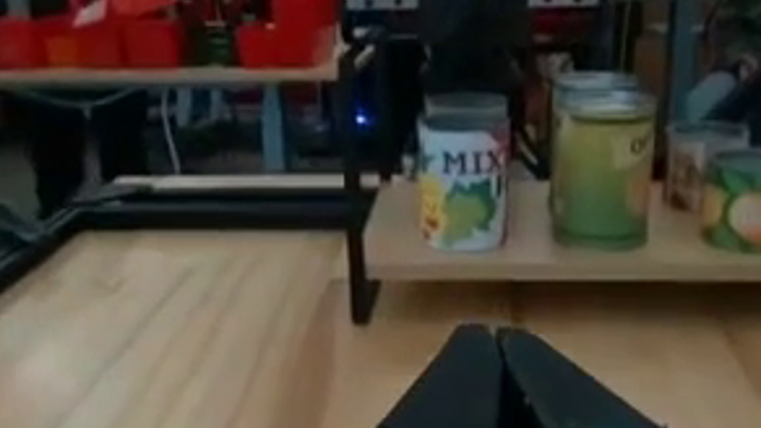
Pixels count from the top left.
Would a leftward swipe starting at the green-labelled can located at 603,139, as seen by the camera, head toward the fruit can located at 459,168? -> yes
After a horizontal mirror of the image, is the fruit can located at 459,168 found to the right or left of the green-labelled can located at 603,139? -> right
